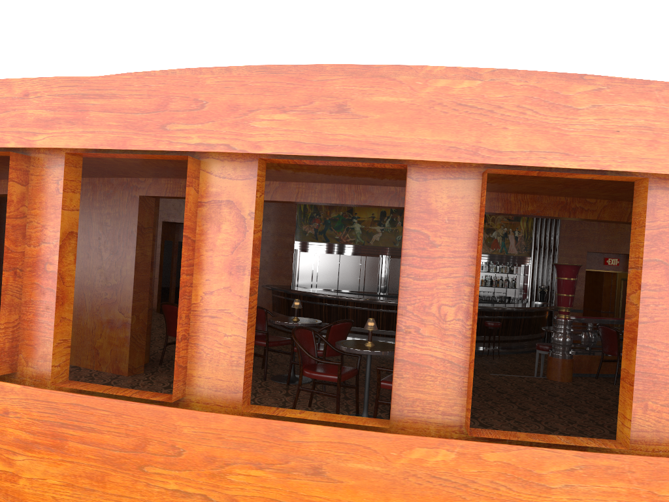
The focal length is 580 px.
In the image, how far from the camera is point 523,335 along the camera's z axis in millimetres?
13249

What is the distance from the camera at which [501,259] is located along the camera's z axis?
50.2 feet

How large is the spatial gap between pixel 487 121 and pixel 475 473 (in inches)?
73.0

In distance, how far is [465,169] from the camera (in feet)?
10.7

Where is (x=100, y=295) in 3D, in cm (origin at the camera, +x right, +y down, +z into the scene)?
(-273, 43, 676)

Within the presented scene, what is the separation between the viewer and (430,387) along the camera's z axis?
10.8 feet

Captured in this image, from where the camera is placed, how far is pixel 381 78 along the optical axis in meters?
3.11

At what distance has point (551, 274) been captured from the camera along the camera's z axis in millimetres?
15094

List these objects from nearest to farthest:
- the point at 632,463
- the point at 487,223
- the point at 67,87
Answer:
the point at 632,463 → the point at 67,87 → the point at 487,223

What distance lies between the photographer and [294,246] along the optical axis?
49.5 ft

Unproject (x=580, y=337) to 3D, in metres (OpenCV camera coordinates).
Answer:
(3.62, 1.16, 8.53)

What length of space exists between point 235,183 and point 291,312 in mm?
10523

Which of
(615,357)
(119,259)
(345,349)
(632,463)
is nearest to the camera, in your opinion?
(632,463)

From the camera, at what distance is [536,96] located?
3026mm

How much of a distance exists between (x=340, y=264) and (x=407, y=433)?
39.8ft

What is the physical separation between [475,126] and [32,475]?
331 cm

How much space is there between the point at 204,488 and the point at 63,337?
4.34 ft

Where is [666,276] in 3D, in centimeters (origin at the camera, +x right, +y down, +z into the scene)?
(184, 9, 321)

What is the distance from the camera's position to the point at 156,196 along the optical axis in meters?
6.51

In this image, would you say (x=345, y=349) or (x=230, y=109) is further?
(x=345, y=349)

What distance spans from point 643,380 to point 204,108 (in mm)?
2882

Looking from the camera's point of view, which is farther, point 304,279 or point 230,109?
point 304,279
